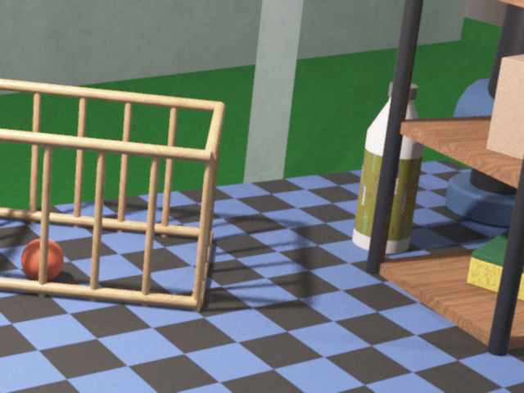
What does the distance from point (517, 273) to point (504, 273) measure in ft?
0.035

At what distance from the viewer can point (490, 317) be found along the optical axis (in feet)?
3.383

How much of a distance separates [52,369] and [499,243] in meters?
0.492

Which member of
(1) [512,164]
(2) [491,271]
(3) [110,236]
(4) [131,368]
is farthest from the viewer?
(3) [110,236]

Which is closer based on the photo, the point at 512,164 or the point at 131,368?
the point at 131,368

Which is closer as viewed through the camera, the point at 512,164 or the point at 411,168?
the point at 512,164

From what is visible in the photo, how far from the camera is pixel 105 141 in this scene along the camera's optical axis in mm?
953

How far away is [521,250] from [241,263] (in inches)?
11.99

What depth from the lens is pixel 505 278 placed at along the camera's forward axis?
959mm

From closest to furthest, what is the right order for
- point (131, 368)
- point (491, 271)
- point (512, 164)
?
point (131, 368) < point (512, 164) < point (491, 271)

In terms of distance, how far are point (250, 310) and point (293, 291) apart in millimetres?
70

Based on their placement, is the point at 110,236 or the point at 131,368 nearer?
the point at 131,368

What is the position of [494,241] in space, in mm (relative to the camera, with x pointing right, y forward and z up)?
(241, 1132, -46)

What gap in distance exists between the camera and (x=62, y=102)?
13.508 ft

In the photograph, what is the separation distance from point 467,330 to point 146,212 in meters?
0.405

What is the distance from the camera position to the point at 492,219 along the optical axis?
131.5cm

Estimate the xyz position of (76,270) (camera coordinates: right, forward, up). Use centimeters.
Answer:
(-18.0, 106.4, -7.2)

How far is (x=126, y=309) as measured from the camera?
99.3 centimetres

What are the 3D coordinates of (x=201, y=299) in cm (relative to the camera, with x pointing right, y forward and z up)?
(-5.6, 100.2, -9.4)

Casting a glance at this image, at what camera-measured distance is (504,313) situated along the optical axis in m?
0.967

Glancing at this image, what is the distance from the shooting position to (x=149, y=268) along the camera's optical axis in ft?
3.245

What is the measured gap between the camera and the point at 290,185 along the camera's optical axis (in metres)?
1.393

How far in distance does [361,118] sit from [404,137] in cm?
323.6
